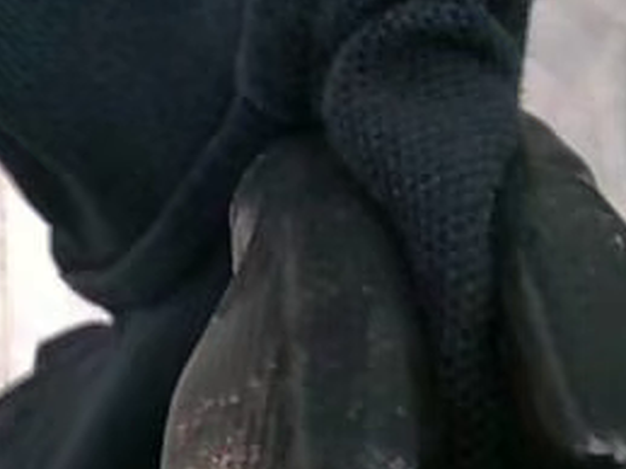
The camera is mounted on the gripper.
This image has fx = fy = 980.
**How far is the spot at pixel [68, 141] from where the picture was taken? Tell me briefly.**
Approximately 11.9 centimetres.

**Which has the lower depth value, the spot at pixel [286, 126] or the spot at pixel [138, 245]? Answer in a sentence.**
The spot at pixel [286, 126] is closer.

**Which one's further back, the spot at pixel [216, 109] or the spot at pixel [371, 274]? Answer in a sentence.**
It's the spot at pixel [216, 109].

